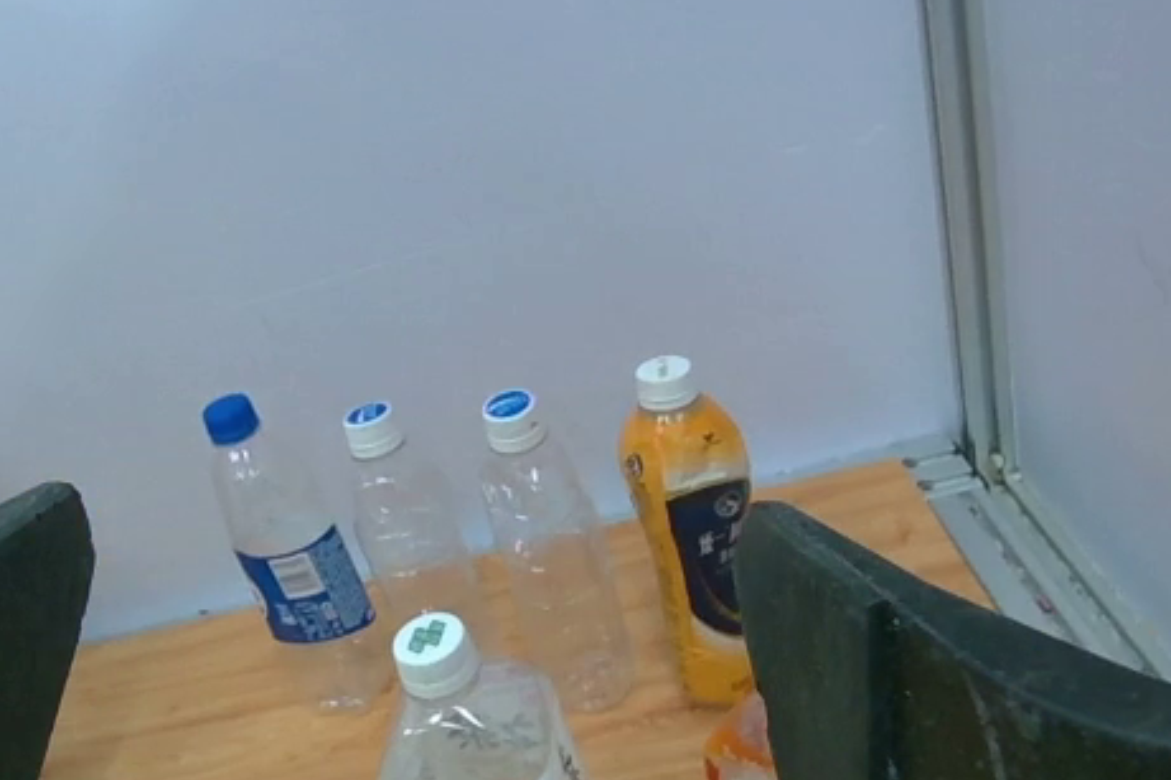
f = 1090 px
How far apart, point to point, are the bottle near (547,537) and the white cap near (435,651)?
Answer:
roughly 20.9cm
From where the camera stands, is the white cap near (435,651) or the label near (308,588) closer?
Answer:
It looks like the white cap is nearer.
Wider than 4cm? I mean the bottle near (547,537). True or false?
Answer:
True
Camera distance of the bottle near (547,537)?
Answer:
60.6cm from the camera.
